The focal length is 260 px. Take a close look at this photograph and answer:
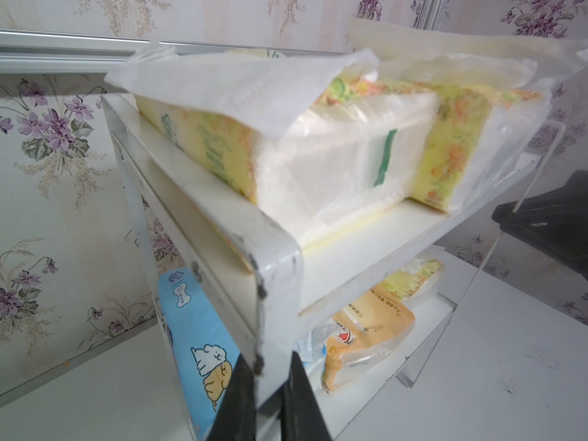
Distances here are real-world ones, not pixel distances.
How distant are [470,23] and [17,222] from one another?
2.985 ft

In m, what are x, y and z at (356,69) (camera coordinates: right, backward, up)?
(0.021, -0.092, 0.050)

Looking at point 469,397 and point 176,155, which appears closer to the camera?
point 176,155

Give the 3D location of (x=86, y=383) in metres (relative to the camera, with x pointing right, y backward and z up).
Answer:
(-0.294, -0.341, -0.216)

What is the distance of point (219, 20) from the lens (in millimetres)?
337

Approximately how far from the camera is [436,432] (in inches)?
14.35

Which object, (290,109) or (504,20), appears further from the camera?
(504,20)

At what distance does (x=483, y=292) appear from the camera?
1.967ft

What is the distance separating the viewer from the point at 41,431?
0.294 m

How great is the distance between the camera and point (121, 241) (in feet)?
1.199

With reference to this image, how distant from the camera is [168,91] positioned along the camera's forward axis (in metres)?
0.077

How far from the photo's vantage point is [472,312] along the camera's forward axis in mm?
548

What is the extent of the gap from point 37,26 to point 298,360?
0.354 meters

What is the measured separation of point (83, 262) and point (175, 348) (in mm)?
263

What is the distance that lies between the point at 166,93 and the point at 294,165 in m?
0.046

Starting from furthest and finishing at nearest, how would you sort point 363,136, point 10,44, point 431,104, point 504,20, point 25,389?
point 504,20 → point 25,389 → point 10,44 → point 431,104 → point 363,136

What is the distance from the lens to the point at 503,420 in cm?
39.1

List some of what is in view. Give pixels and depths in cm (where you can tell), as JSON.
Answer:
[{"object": "orange pack", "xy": [366, 320], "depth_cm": 24.7}, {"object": "shelf", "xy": [275, 268]}, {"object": "blue-and-white pack", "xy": [196, 341], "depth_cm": 18.3}, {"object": "yellow pack", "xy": [212, 150], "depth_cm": 7.7}]
